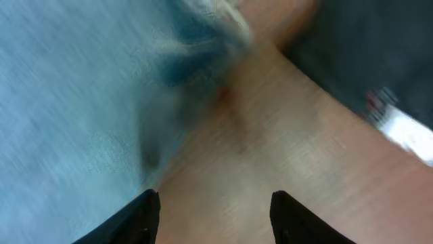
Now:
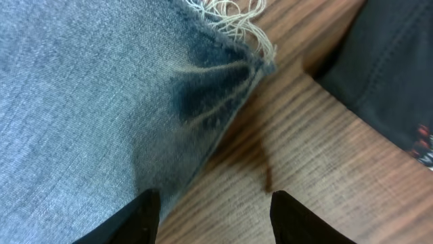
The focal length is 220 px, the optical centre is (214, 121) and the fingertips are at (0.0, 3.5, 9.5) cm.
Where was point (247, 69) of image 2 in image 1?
[227, 46]
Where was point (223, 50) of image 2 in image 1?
[204, 28]
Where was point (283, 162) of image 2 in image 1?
[257, 128]
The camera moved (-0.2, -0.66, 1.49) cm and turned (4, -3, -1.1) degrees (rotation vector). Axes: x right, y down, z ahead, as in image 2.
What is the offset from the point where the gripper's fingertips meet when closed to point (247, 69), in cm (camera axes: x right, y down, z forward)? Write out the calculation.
In image 1: (227, 46)
Lens distortion: small
Corrected for the turn = (227, 46) rotated by (-4, 3, 1.1) degrees = (239, 63)
Shift in x = 239 − 247 = -8 px, too small to triangulate
Depth ≈ 9.0 cm
Right of the camera = (x − centre x) × depth ÷ focal length = (247 − 214) × 9.0 ÷ 220 = 1.4 cm
Down from the camera = (y − centre y) × depth ÷ focal length = (69 − 121) × 9.0 ÷ 220 = -2.1 cm
From the fingertips = (right, down, depth) − fingertips = (1.4, -2.1, 9.0) − (0.0, 3.5, 9.5) = (1.4, -5.6, -0.5) cm
Is that point where the fingertips would close? no
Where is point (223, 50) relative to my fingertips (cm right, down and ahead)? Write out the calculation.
In image 1: (204, 28)
Lens distortion: small
Corrected for the turn = (204, 28) rotated by (-4, 3, 1.1) degrees = (217, 46)
Shift in x = 217 − 223 = -6 px, too small to triangulate
Depth ≈ 8.9 cm
Right of the camera = (x − centre x) × depth ÷ focal length = (223 − 214) × 8.9 ÷ 220 = 0.4 cm
Down from the camera = (y − centre y) × depth ÷ focal length = (50 − 121) × 8.9 ÷ 220 = -2.9 cm
From the fingertips = (right, down, depth) − fingertips = (0.4, -2.9, 8.9) − (0.0, 3.5, 9.5) = (0.4, -6.4, -0.6) cm
Is that point where the fingertips would close? no
